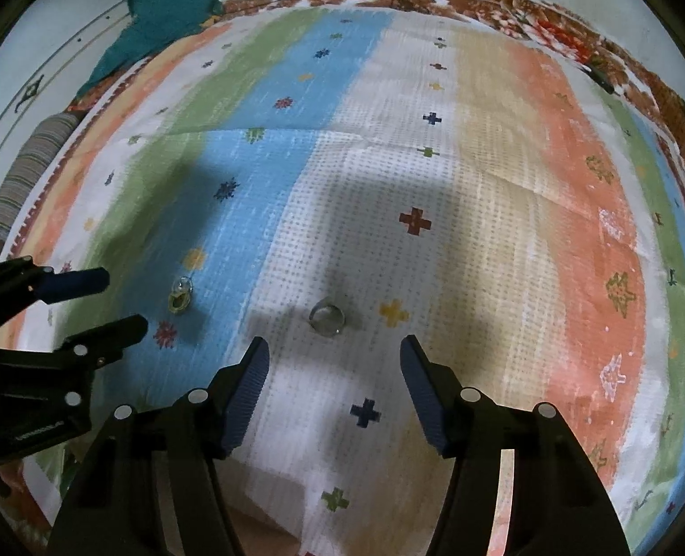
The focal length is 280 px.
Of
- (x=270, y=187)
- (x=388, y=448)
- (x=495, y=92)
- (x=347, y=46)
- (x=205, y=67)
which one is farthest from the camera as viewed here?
(x=205, y=67)

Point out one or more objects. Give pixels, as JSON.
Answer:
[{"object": "silver ring", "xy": [327, 321]}, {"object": "striped roll", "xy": [28, 173]}]

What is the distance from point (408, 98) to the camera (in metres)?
0.209

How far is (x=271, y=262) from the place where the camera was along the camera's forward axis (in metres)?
0.167

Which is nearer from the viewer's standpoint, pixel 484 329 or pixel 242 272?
pixel 484 329

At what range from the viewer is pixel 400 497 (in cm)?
11.4

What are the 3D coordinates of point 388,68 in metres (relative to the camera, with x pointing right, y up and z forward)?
(0.050, 0.227, 0.231)

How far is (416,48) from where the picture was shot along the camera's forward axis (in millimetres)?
248

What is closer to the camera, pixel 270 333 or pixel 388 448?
pixel 388 448

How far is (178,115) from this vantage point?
0.790 feet

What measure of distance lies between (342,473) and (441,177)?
7.72 inches

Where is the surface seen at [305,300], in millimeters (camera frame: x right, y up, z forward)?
(-21, -13, 157)

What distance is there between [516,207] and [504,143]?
2.75 inches

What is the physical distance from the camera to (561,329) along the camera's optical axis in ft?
0.443

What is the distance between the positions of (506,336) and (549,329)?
36mm

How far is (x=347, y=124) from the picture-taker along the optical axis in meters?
0.201

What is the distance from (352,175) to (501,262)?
114mm

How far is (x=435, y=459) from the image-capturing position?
0.394 feet
